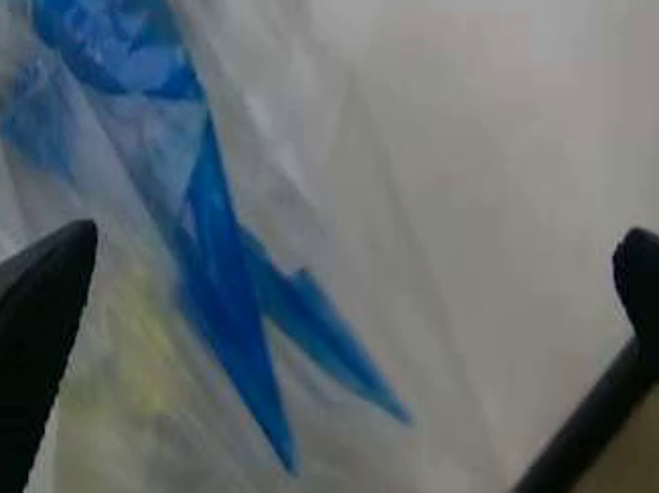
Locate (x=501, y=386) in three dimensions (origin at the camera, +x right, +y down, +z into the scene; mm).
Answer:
(131, 80, 504)

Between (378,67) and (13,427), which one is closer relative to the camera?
(13,427)

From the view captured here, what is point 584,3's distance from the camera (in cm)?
46.5

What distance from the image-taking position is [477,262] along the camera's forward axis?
462 mm

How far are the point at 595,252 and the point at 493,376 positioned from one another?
118 millimetres

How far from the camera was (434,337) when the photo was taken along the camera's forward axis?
454 millimetres

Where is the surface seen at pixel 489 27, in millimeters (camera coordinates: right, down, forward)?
(102, -105, 422)

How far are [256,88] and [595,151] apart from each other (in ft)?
0.983

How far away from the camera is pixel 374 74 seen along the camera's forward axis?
1.254 ft

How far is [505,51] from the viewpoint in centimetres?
43.4

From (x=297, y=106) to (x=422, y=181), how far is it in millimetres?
110

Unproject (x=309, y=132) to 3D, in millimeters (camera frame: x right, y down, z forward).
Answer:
(-11, -46, 353)

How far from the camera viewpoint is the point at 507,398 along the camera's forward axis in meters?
0.510

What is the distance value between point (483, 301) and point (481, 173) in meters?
0.072

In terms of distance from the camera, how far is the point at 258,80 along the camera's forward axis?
32.6cm

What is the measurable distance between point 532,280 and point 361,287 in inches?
6.47

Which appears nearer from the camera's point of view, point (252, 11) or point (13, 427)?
point (13, 427)

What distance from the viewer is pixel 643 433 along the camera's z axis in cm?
58.6

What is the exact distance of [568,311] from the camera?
52.9cm

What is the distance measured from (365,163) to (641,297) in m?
0.282
